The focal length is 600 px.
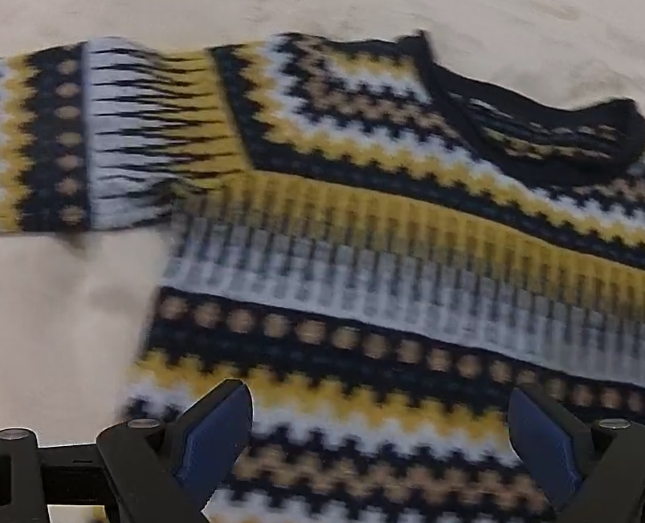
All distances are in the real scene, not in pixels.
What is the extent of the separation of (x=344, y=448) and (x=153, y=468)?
18.8 centimetres

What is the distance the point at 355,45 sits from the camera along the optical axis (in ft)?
1.292

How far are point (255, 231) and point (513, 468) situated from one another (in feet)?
0.575

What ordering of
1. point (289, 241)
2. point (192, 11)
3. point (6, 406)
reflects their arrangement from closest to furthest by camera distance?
point (6, 406) < point (289, 241) < point (192, 11)

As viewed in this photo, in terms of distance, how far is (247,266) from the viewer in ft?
0.985

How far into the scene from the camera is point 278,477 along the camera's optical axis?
25.3cm

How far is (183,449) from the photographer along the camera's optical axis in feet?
0.343

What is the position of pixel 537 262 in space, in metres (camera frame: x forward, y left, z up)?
(0.336, -0.125, -0.001)

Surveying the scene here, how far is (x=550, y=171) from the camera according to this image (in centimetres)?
37.7

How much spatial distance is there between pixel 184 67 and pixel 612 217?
0.962 feet

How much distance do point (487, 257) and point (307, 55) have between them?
0.171 metres

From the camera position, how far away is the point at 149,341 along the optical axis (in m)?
0.272

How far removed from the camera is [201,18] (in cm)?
38.5

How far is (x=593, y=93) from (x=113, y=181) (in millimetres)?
351

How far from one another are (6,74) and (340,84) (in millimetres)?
213

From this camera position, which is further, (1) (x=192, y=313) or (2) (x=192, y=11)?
(2) (x=192, y=11)

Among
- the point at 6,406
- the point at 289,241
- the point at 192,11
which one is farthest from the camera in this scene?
the point at 192,11

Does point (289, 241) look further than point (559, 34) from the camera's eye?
No

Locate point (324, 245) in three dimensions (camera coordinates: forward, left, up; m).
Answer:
(0.315, -0.001, 0.009)

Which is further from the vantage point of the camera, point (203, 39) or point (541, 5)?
point (541, 5)

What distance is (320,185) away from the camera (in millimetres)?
334

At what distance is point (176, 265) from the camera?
0.291m

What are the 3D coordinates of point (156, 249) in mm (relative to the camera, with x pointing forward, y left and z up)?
(301, 85, 6)
